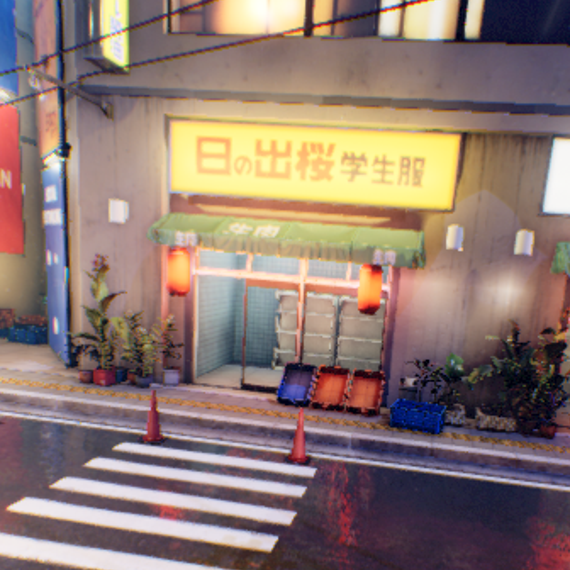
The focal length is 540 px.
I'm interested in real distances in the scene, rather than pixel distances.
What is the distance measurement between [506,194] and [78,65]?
8624 mm

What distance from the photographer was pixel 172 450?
8444 millimetres

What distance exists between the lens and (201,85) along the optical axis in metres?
11.4

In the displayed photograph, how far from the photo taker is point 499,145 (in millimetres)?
10220

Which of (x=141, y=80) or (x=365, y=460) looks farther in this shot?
(x=141, y=80)

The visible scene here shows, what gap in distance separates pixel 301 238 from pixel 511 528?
6.35m

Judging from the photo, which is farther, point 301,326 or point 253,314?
point 253,314

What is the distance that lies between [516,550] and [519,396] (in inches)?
178

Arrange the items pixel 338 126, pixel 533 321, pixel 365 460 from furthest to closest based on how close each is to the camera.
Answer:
pixel 338 126, pixel 533 321, pixel 365 460

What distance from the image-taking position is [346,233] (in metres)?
10.6

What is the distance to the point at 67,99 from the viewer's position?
42.8 feet

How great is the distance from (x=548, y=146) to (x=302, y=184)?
4540 millimetres

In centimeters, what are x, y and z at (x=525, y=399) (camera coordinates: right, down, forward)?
(468, 222, 988)

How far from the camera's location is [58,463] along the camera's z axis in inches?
304

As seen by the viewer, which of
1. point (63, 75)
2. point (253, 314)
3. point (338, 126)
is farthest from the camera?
point (253, 314)

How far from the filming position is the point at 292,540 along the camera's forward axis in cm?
573

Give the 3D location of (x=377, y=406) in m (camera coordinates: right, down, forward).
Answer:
(1.85, 2.42, 10.35)

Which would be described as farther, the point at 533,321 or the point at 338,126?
the point at 338,126

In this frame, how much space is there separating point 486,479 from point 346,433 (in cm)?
245

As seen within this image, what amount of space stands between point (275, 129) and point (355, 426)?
5852 mm

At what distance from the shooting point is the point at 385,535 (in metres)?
5.89

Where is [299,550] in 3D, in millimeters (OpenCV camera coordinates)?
(155, 2891, 5508)

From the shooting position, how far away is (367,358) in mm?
13801
